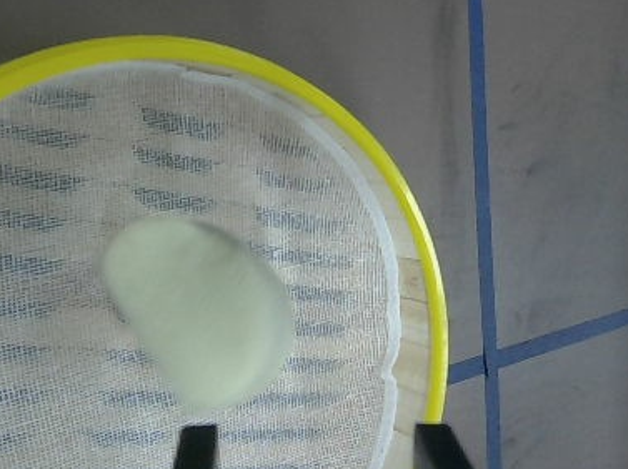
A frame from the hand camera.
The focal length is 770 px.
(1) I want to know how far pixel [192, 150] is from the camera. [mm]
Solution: ~262 millimeters
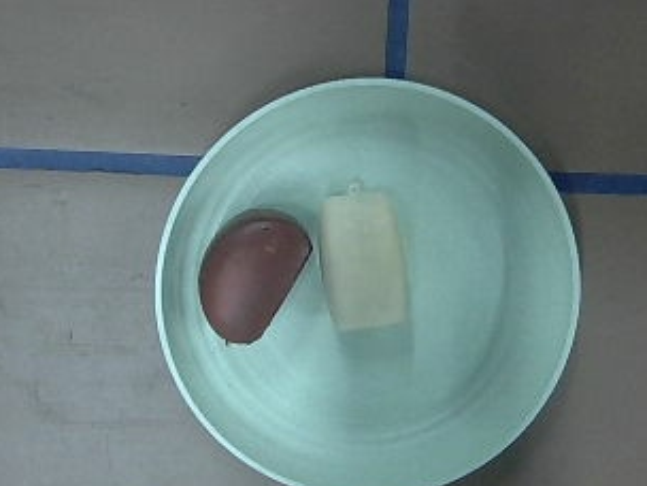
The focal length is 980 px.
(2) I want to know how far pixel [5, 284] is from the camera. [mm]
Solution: ~476 millimeters
